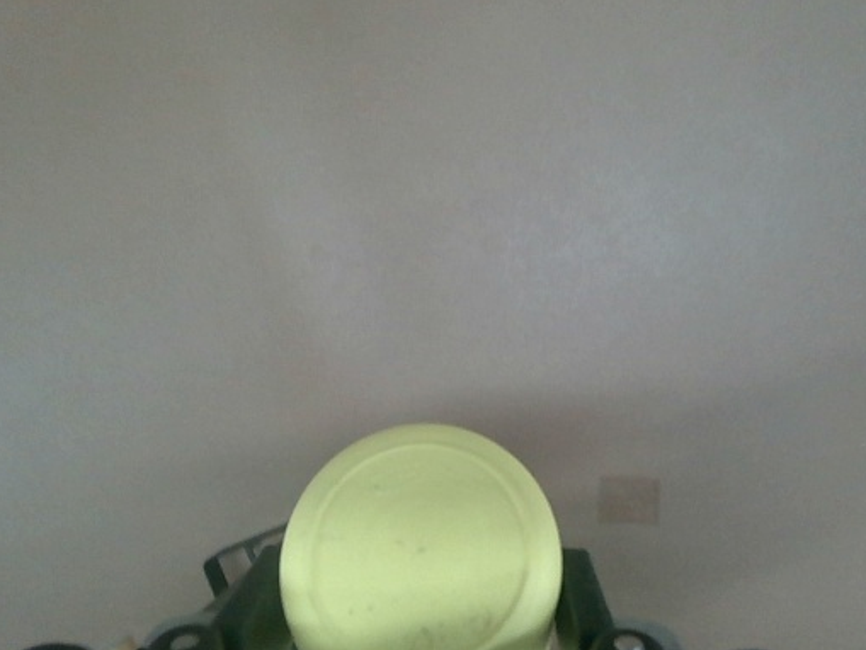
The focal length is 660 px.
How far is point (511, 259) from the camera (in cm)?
33.0
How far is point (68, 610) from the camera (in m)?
0.357
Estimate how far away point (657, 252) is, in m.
0.323
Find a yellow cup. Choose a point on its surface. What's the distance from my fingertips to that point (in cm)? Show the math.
Where the fingertips would meet: at (430, 579), depth: about 16.4 cm
Yellow cup: at (422, 550), depth: about 11.8 cm
Ahead = object depth - fingertip depth = 11.8 - 16.4 = -4.6 cm
Right of the fingertips: about 0.2 cm
Down from the fingertips: about -2.2 cm
Distance = sqrt(ahead^2 + right^2 + down^2) = sqrt((-4.6)^2 + 0.2^2 + (-2.2)^2) = 5.1 cm
